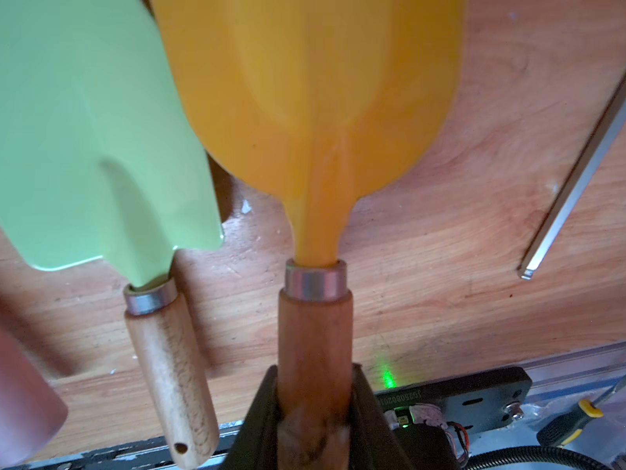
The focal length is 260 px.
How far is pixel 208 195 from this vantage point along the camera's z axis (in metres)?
0.100

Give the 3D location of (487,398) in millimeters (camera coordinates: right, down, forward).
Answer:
(129, 112, 196)

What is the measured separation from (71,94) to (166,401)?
0.117m

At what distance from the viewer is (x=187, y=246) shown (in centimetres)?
11.0

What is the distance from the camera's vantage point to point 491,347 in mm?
177

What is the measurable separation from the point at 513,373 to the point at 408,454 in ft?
0.318

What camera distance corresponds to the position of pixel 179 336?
116 millimetres

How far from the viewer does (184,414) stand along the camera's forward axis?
4.89 inches

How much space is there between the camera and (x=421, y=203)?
11.5 centimetres

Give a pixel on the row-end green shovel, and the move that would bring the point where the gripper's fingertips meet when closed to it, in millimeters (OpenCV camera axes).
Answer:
(69, 122), offset (-79, -82, -12)

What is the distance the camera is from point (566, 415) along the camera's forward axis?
24.0 cm

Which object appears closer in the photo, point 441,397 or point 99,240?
point 99,240

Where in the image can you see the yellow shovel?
(313, 102)

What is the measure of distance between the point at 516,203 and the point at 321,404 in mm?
119

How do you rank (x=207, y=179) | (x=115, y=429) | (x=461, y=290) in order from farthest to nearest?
1. (x=115, y=429)
2. (x=461, y=290)
3. (x=207, y=179)

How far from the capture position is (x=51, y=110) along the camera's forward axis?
82mm

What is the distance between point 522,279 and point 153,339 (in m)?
0.189

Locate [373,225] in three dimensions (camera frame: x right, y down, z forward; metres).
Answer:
(0.027, -0.004, 0.118)

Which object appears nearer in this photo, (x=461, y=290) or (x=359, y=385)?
(x=359, y=385)
